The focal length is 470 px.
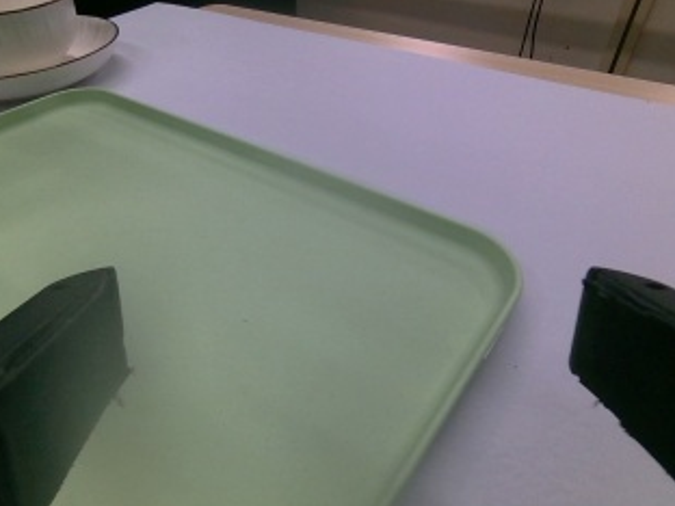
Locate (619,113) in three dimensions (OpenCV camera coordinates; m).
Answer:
(0.201, -0.100, 0.348)

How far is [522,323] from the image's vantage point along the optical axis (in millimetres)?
205

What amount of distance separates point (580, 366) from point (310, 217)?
184mm

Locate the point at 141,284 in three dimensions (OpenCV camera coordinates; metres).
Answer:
(-0.094, 0.015, 0.219)

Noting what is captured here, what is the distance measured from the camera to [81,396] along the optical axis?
7.0 cm

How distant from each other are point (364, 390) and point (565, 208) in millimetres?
161

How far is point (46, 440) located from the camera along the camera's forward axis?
0.063 meters

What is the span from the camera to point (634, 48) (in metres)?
1.259

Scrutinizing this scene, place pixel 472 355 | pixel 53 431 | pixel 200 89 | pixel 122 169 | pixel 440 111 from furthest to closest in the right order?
1. pixel 200 89
2. pixel 440 111
3. pixel 122 169
4. pixel 472 355
5. pixel 53 431

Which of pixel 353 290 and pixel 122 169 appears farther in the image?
pixel 122 169

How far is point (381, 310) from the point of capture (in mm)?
207

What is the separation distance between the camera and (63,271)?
8.91 inches

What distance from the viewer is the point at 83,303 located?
0.070m

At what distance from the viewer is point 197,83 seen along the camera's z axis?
40.6 cm

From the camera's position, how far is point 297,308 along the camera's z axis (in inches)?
8.21

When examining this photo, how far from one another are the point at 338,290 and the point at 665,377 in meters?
0.153

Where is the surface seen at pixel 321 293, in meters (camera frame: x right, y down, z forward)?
(-0.008, 0.018, 0.215)

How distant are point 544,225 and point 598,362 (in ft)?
0.611

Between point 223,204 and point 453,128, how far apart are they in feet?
0.562

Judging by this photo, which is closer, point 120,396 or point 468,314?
point 120,396

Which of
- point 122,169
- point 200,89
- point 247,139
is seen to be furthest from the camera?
point 200,89

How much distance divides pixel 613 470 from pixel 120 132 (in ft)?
1.117

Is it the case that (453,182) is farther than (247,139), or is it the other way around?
(247,139)
